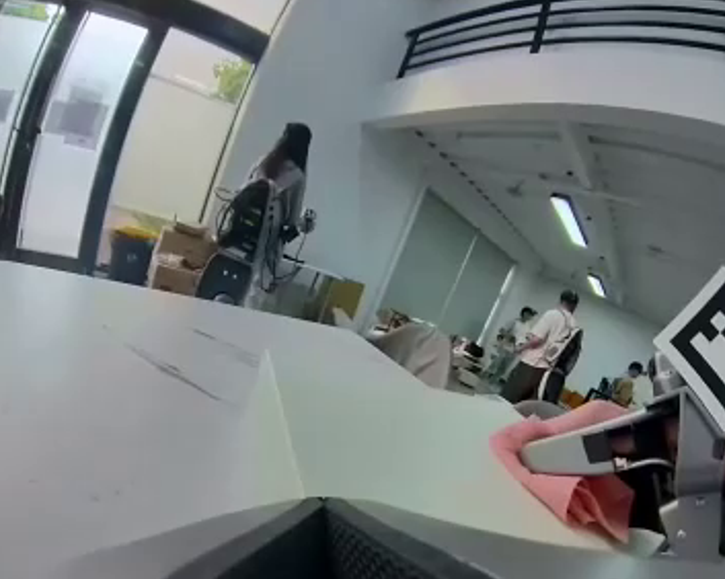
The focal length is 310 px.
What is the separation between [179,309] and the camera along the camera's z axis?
1.370ft

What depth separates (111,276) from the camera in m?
2.18

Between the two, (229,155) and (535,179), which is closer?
(229,155)

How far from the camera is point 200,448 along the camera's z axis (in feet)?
0.58

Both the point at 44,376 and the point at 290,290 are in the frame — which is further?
the point at 290,290

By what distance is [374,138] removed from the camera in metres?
3.46

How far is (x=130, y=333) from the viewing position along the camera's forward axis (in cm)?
28.5

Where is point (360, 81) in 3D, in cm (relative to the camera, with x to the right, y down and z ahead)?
(2.5, -224.6, 315.4)

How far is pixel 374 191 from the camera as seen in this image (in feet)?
12.11

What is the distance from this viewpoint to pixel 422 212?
4325 mm

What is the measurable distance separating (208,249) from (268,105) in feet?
4.94

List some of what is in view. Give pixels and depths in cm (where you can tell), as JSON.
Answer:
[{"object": "cloth", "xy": [596, 497], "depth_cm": 16.1}, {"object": "sheet", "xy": [385, 432]}]

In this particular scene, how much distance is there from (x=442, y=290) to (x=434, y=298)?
8.16 inches

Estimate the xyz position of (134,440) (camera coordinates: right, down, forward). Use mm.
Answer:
(-148, 94, 153)

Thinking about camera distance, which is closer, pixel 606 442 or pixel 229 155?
pixel 606 442

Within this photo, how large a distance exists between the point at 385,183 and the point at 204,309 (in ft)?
11.71

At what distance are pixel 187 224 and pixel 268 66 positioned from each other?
1694 mm

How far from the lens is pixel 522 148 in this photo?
2.94 m
